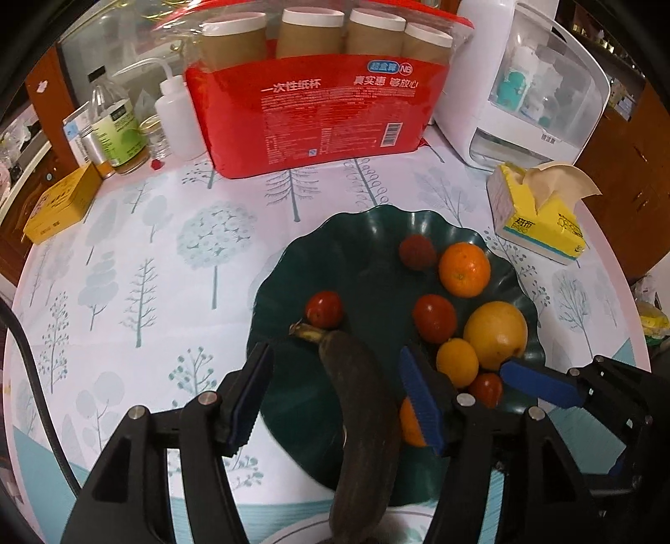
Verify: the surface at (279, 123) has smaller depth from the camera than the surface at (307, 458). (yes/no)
No.

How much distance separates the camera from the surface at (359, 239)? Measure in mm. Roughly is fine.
219

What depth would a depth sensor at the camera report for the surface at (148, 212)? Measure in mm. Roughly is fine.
249

